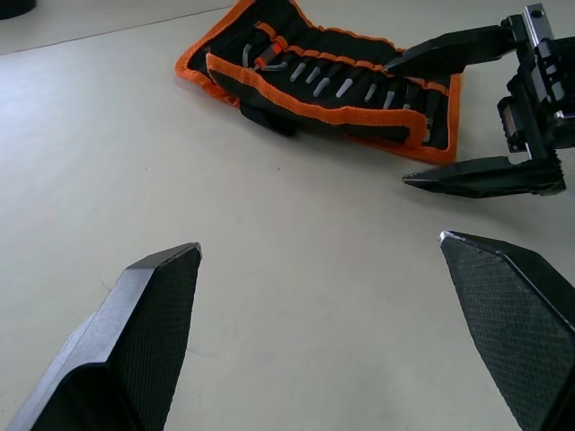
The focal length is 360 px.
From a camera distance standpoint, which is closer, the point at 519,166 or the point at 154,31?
the point at 519,166

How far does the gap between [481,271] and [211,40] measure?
0.874 ft

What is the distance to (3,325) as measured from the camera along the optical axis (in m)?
0.141

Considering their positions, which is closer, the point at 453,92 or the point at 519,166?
the point at 519,166

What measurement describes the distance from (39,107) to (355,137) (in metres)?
0.213

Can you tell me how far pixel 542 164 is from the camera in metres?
0.179

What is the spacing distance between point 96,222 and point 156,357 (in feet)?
0.428

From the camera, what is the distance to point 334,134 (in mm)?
227

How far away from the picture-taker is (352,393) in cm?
14.1

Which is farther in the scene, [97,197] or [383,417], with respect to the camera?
[97,197]

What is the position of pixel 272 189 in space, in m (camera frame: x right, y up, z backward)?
(-0.009, 0.014, -0.206)

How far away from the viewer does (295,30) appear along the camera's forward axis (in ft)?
1.031

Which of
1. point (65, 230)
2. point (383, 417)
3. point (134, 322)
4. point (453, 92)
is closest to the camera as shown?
point (134, 322)

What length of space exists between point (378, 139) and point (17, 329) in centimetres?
22.1

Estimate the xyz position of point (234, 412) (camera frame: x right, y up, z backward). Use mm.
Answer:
(-20, -75, -132)

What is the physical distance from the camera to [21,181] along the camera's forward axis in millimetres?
189

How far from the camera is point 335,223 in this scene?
193 millimetres

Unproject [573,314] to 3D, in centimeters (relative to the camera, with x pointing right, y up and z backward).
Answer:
(4.8, -1.7, -5.9)

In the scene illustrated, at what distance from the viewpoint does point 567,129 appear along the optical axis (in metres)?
0.176

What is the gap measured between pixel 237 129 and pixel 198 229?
9.0 cm

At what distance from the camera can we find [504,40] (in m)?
0.212

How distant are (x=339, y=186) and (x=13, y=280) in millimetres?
170

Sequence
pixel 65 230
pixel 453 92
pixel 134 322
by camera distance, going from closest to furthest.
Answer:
pixel 134 322
pixel 65 230
pixel 453 92
